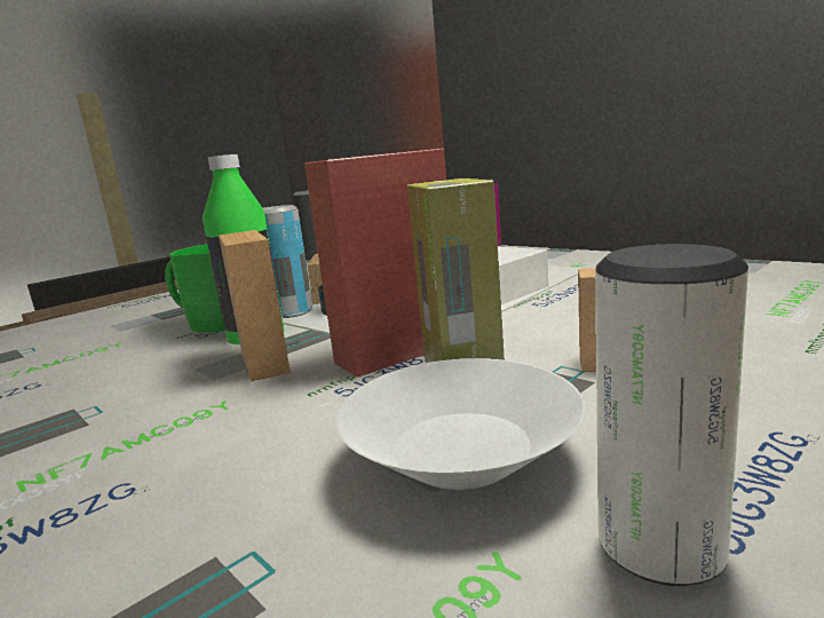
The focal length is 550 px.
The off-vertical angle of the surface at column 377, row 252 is 0 deg.
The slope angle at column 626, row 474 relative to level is 90 deg.
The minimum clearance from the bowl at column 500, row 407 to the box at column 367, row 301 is 9 cm.
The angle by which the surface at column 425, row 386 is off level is 43 deg.
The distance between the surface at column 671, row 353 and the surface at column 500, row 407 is 18 cm.
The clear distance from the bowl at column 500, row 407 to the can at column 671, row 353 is 2 cm.
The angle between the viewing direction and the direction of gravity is 74 deg.
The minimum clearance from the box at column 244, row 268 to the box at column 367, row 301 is 4 cm.
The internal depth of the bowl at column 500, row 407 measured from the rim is 3 cm.
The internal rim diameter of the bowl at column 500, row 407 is 14 cm.
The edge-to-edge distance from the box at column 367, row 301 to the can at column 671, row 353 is 25 cm.
